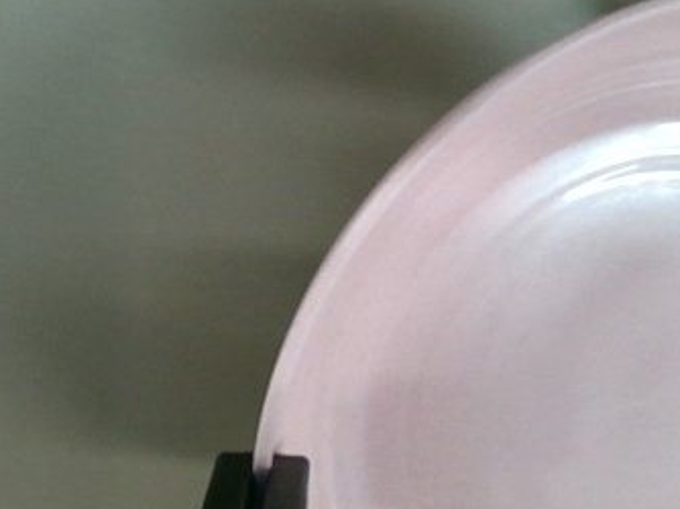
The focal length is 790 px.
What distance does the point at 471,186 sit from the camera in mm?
149

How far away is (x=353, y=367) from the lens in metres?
0.16

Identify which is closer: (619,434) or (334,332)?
(334,332)

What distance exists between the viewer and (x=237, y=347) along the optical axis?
0.32m

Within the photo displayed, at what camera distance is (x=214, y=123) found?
286 millimetres

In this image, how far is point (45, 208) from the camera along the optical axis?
0.945ft

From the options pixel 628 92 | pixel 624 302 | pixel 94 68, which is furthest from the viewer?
pixel 94 68

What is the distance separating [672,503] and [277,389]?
108 millimetres

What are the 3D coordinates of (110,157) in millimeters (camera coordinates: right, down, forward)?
(-84, -35, 285)

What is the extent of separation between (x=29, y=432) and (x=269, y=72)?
177mm

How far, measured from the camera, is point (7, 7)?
10.30 inches

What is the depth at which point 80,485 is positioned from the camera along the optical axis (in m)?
0.33

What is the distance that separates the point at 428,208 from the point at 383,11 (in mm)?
155

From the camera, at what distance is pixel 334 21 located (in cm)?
27.9

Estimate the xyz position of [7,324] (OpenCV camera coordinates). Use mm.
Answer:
(-130, 27, 302)

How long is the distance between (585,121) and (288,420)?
3.20 inches

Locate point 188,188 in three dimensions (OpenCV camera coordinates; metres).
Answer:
(-0.057, -0.025, 0.293)

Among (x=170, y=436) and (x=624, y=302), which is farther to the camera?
(x=170, y=436)

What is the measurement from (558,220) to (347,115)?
0.14 metres

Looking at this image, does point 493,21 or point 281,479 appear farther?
point 493,21

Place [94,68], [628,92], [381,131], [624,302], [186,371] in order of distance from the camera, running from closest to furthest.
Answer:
1. [628,92]
2. [624,302]
3. [94,68]
4. [381,131]
5. [186,371]

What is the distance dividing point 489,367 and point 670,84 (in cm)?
6.8

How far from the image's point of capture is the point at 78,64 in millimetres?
271
